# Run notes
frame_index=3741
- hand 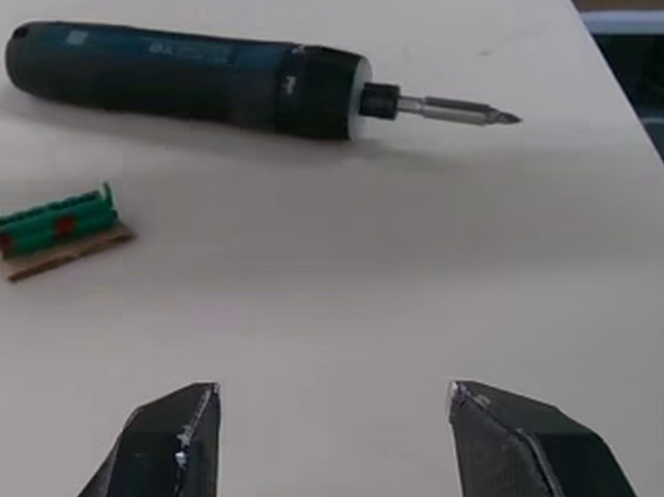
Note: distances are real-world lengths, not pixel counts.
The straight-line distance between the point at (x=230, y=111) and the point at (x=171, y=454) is 0.311 metres.
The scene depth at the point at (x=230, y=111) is 0.371 metres.
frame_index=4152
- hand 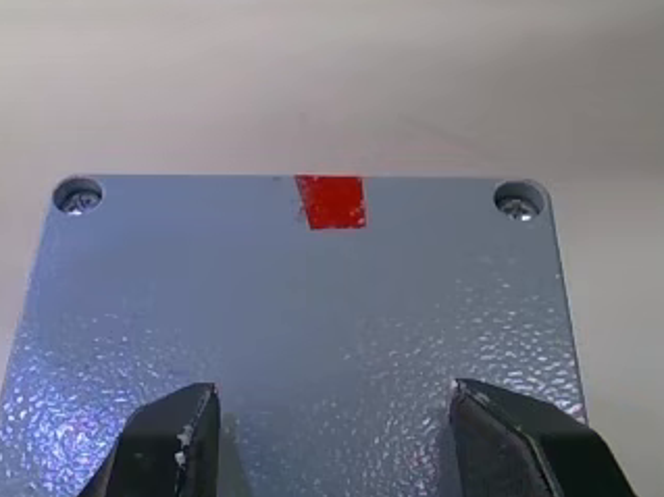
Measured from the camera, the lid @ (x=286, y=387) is 0.105 metres away.
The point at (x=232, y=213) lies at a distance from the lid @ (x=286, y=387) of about 0.031 metres.
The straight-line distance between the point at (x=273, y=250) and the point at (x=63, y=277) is 0.031 metres.
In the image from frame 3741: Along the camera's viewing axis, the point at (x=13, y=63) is 0.389 metres out.
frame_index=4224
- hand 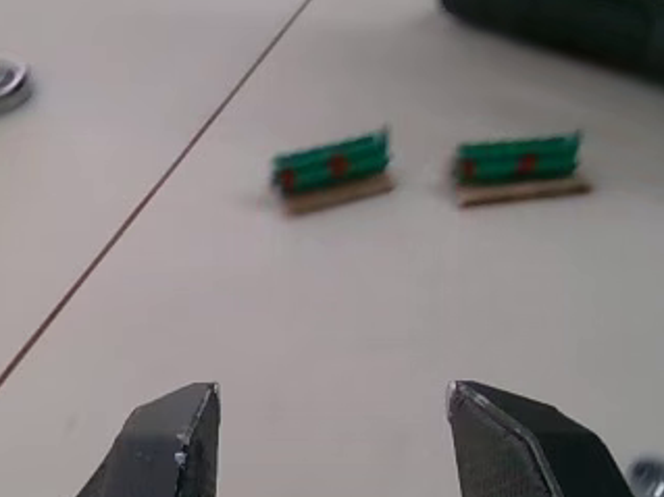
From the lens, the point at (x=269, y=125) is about 0.376 metres away.
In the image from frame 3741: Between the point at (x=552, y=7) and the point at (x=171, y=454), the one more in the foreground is the point at (x=171, y=454).
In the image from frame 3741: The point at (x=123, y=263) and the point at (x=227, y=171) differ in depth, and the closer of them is the point at (x=123, y=263).
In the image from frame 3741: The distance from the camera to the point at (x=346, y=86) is 0.355 metres.
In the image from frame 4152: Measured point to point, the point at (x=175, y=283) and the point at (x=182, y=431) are 0.042 metres apart.
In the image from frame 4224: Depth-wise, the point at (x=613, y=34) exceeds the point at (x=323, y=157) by 0.061 metres.
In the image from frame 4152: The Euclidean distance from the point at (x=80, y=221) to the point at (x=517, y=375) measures 0.067 metres.
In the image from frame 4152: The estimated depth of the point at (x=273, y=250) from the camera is 0.119 metres.
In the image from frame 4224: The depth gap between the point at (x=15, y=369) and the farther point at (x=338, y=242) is 0.045 metres.
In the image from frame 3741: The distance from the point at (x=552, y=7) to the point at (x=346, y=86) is 0.194 metres.
